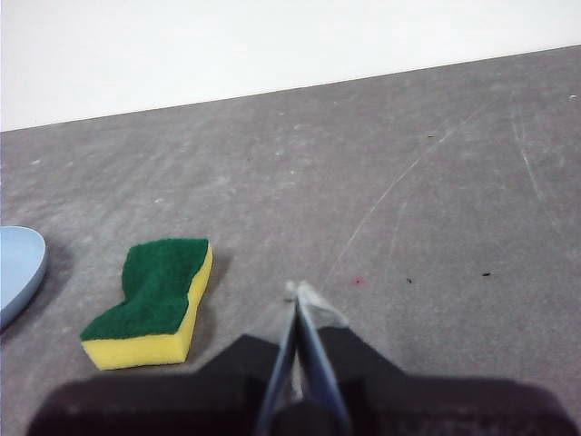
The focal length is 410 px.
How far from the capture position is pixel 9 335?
1.068 feet

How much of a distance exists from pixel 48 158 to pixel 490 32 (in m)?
0.76

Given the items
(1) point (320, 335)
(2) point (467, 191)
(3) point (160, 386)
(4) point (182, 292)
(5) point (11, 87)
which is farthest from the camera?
(5) point (11, 87)

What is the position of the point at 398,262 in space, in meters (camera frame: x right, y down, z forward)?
(0.079, 0.036, 0.318)

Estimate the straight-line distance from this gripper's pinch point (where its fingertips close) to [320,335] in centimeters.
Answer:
3.9

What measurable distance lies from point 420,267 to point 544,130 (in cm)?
27.0

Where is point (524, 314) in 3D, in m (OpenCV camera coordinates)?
(0.142, 0.062, 0.258)

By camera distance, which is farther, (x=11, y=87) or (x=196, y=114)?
(x=11, y=87)

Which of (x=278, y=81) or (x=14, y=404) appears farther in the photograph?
(x=278, y=81)

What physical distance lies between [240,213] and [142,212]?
0.12 metres

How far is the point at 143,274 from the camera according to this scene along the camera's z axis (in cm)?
30.7

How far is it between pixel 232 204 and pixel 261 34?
16.42 inches

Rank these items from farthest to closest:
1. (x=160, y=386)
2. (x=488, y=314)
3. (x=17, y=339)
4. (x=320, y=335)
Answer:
(x=17, y=339) → (x=488, y=314) → (x=320, y=335) → (x=160, y=386)

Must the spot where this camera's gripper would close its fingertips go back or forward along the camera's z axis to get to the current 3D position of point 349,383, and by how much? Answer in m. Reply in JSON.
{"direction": "back", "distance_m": 0.065}

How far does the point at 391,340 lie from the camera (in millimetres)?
260

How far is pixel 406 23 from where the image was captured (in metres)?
0.69

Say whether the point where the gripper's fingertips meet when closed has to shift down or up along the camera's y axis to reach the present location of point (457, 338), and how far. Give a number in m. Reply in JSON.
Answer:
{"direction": "down", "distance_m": 0.049}

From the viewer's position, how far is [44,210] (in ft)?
1.68

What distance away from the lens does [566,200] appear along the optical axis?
0.35 metres

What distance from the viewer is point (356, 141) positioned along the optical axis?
522 millimetres

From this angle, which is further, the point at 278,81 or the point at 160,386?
the point at 278,81

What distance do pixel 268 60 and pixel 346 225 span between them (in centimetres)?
48.5

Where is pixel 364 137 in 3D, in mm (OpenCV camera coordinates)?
(86, -102, 525)

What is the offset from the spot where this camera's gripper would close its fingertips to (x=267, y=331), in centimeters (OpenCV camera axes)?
(-0.7, 0.1, -3.6)

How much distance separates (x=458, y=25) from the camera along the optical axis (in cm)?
68.5

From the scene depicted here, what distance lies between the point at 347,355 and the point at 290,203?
340mm

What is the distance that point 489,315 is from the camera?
0.26m
